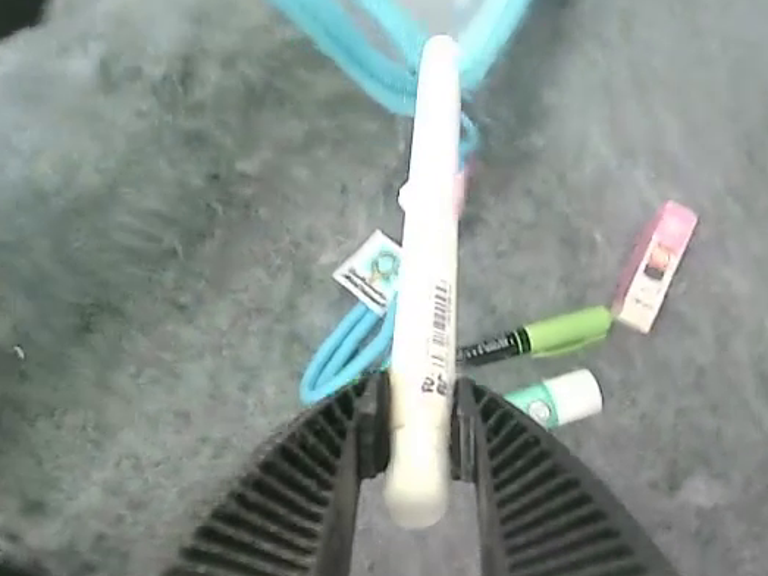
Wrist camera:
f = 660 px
Where along the depth axis is the green marker at (564, 334), counting from the camera? A rough figure will do. 12 in.
Q: distance between the green marker at (564, 334) and the pink eraser at (655, 257)? A rough figure will do. 2 in.
Can you tell whether the pink eraser at (655, 257) is broader than 0.3 in? Yep.
